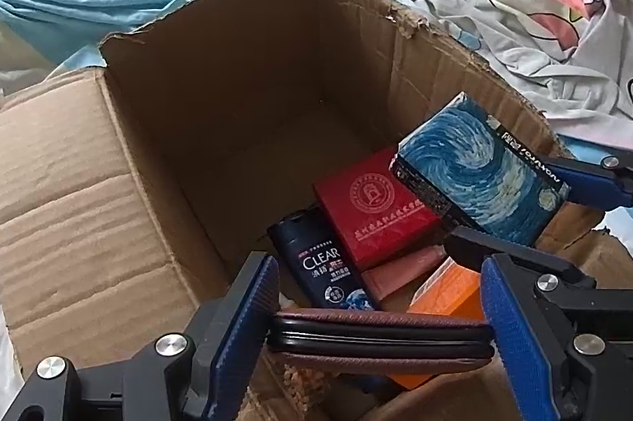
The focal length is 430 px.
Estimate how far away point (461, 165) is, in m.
0.162
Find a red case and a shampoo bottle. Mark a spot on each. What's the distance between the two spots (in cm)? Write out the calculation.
Red case: pixel (376, 208), depth ~ 29.7 cm
Shampoo bottle: pixel (324, 260), depth ~ 28.0 cm
Offset across the image ~ 4.8 cm
Depth offset = 29.7 - 28.0 = 1.7 cm
Distance = sqrt(offset across the image**2 + depth offset**2) = sqrt(4.8**2 + 1.7**2) = 5.1 cm
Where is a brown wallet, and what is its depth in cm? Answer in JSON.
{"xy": [380, 341], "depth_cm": 9.8}
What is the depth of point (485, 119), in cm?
17.5
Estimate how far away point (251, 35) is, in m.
0.279
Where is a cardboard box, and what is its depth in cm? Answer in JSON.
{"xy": [129, 163], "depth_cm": 17.3}
